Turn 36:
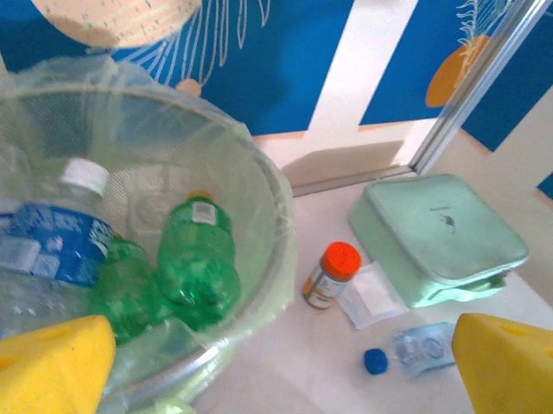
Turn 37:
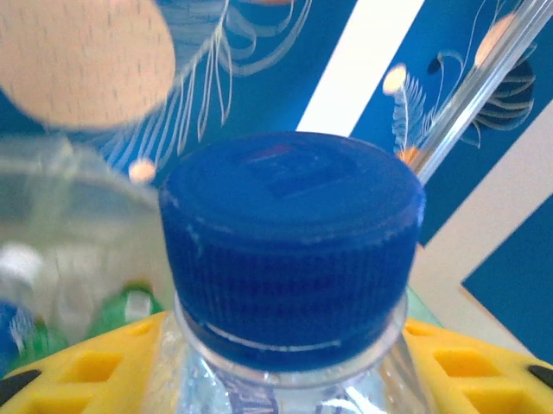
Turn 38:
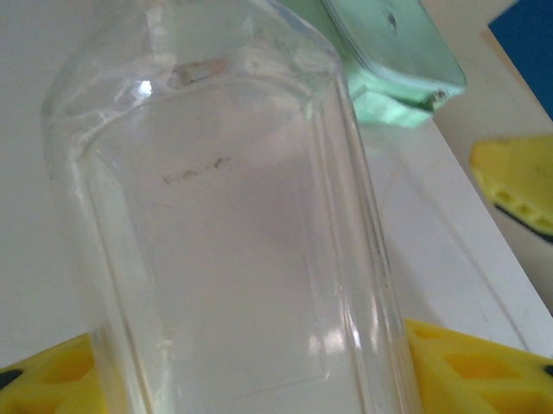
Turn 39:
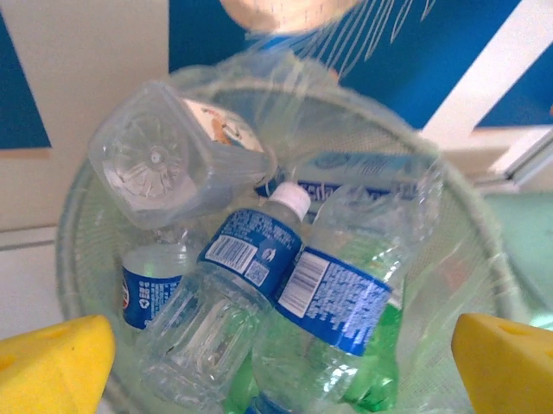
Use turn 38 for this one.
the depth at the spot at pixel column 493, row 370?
6 centimetres.
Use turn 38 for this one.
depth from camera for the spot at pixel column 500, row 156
18 centimetres.
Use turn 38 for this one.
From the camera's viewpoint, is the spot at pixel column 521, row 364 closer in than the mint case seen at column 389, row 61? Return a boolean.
True
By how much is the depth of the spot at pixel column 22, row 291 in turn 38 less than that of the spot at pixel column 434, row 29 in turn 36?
39 centimetres.
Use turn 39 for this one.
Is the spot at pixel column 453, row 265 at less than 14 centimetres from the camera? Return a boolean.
False
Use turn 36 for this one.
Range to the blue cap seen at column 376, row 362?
44 centimetres.
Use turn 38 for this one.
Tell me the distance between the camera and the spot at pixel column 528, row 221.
18 centimetres.
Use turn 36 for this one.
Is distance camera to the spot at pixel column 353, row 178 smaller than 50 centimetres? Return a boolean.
False
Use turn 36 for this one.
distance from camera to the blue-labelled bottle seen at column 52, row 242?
22 centimetres.
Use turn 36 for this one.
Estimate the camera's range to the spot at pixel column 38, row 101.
28 centimetres.
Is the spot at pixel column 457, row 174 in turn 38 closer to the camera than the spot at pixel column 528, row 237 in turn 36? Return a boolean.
True
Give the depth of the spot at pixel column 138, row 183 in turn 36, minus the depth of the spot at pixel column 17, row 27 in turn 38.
11 centimetres.
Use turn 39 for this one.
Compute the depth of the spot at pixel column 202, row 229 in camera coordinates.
24 centimetres.
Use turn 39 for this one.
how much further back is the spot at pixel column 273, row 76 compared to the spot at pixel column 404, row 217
6 centimetres.
